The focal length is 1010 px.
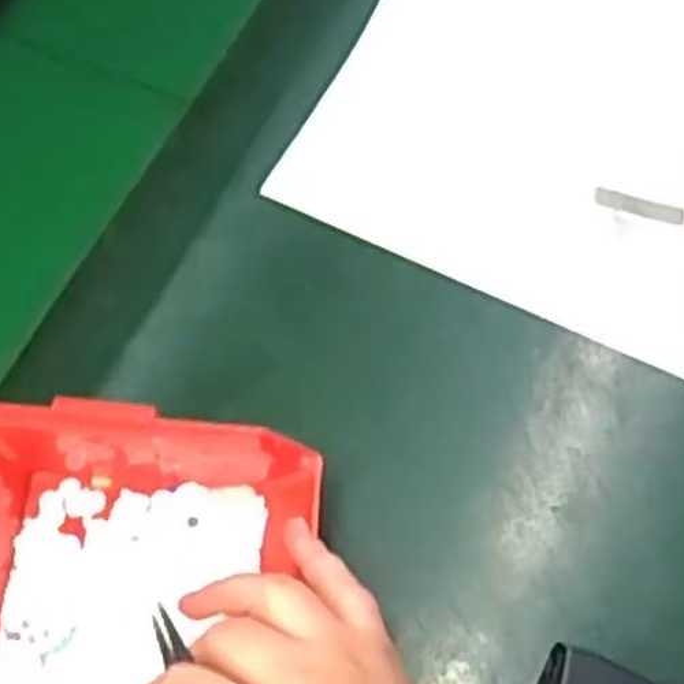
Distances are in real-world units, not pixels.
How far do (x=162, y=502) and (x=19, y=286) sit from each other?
0.412 ft

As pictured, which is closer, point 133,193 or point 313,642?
point 313,642

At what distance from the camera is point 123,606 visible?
1.358 ft

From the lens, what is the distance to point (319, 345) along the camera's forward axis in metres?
0.474

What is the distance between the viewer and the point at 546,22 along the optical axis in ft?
1.737

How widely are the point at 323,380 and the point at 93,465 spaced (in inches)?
4.15

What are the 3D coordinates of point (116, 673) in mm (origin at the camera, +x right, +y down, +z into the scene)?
(-89, 131, 399)

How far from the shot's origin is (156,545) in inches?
16.72

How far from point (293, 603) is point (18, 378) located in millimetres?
185

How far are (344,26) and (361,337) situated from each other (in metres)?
0.162

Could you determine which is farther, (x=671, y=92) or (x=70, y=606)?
(x=671, y=92)

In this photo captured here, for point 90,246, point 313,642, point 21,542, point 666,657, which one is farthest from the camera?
point 90,246

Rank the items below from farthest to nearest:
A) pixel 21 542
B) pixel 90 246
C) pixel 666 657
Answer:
1. pixel 90 246
2. pixel 21 542
3. pixel 666 657

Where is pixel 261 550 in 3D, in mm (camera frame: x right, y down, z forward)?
(-33, 86, 416)

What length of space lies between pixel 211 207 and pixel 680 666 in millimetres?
296

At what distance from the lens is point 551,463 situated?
0.428m

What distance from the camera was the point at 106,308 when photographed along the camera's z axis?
47.8 cm

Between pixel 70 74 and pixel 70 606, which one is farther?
pixel 70 74

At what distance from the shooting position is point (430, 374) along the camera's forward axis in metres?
0.461

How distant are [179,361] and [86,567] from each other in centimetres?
10.1

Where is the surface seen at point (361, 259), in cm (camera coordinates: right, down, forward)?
(1.0, -3.7, 48.3)

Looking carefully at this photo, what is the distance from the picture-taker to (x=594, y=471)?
1.382 ft

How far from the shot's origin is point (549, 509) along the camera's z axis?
42.3cm
